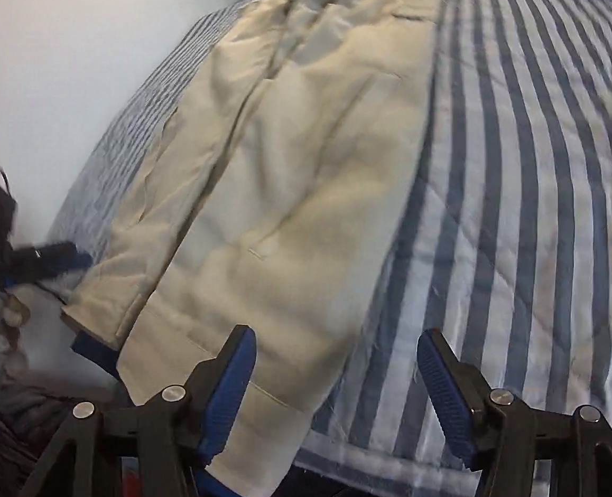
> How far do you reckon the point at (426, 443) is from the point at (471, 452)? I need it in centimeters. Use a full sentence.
Taking depth into account, the point at (426, 443) and the point at (471, 452) are 8.6 cm apart.
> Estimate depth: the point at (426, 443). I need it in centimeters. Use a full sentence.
The camera sees the point at (426, 443) at a depth of 12.8 cm.
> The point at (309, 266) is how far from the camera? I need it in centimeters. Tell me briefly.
The point at (309, 266) sits 17.1 cm from the camera.
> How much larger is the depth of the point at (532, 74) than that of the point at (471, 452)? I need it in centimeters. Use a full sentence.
Compared with the point at (471, 452), the point at (532, 74) is farther from the lens by 11.2 cm.
